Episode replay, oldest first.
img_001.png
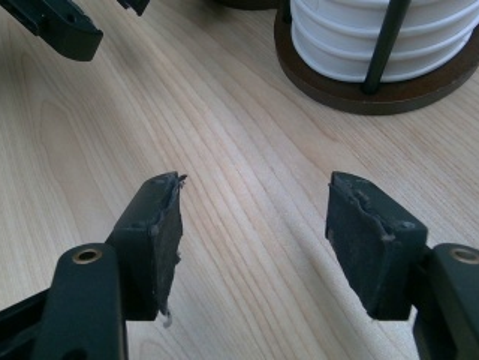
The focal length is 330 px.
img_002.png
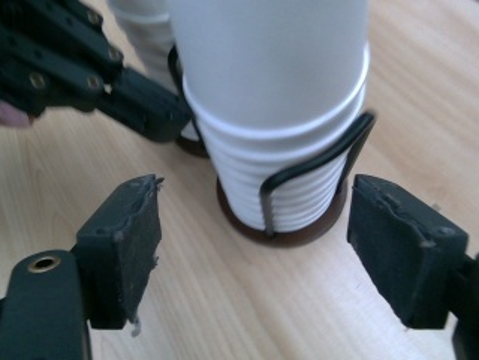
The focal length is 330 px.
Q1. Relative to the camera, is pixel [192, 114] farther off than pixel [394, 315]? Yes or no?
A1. no

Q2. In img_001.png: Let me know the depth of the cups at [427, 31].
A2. 12.7 cm

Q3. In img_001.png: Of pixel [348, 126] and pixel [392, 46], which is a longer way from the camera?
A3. pixel [348, 126]

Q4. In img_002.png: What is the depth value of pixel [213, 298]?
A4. 24.9 cm

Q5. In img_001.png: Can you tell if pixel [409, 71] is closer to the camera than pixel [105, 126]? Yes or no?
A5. yes

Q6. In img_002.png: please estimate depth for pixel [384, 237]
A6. 8.3 cm

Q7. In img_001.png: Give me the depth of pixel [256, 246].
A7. 15.2 cm

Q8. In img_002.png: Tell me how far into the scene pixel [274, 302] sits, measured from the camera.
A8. 24.2 cm

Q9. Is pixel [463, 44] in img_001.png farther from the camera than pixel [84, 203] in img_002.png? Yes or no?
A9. no

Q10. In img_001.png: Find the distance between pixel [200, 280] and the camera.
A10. 15.2 cm

